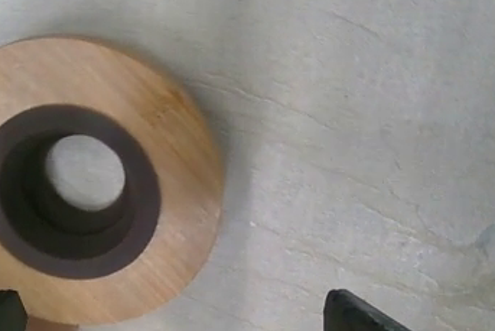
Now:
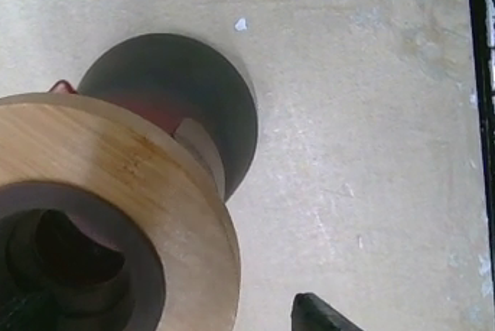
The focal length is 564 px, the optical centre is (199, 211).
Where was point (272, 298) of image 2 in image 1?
out of view
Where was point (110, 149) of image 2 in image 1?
moved
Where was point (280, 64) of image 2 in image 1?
out of view
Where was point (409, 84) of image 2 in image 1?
out of view
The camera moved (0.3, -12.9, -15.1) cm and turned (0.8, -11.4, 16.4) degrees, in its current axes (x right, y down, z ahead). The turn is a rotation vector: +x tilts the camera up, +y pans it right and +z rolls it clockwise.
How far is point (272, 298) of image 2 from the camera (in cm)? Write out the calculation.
In image 1: out of view, so can't triangulate
Depth by eye ≈ 31.8 cm
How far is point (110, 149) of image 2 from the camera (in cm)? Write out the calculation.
In image 1: it moved, so can't triangulate
Depth by eye ≈ 13.4 cm
